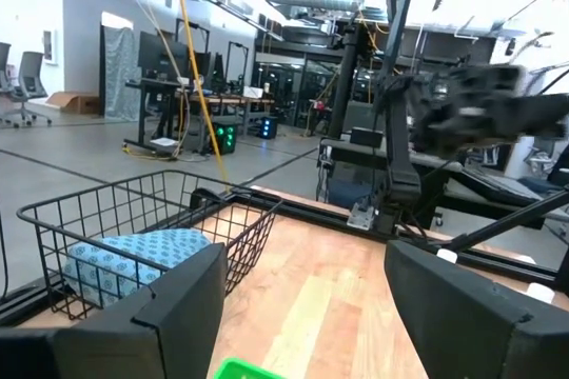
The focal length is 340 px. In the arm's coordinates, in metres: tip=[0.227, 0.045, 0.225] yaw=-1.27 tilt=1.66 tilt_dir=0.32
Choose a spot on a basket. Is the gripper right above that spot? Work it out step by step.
Basket: pixel (110, 275)
Spot straight below the gripper: below the image
Offset right in the image ≈ -0.158 m
Offset up in the image ≈ 0.214 m
Image right, in the arm's axes = (cos(yaw), sin(yaw)) = (cos(-1.27), sin(-1.27)) = (0.296, -0.955)
Image up, in the arm's axes = (-sin(yaw), cos(yaw)) = (0.955, 0.296)
Move = offset right × image right + offset up × image up = -0.158 × (0.296, -0.955) + 0.214 × (0.955, 0.296) = (0.158, 0.214) m
Target = tip + move = (0.227, 0.045) + (0.158, 0.214) = (0.385, 0.259) m
Distance to move = √(0.158² + 0.214²) = 0.266 m
Lined up (within 0.02 m)? 0.266 ≥ 0.02, so no
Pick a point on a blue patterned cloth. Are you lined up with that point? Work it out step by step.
Blue patterned cloth: pixel (163, 246)
Spot straight below the gripper: below the image
Offset right in the image ≈ -0.129 m
Offset up in the image ≈ 0.297 m
Image right, in the arm's axes = (cos(yaw), sin(yaw)) = (cos(-1.27), sin(-1.27)) = (0.296, -0.955)
Image up, in the arm's axes = (-sin(yaw), cos(yaw)) = (0.955, 0.296)
Move = offset right × image right + offset up × image up = -0.129 × (0.296, -0.955) + 0.297 × (0.955, 0.296) = (0.245, 0.211) m
Target = tip + move = (0.227, 0.045) + (0.245, 0.211) = (0.472, 0.256) m
Distance to move = √(0.245² + 0.211²) = 0.323 m
Lined up (within 0.02 m)? 0.323 ≥ 0.02, so no
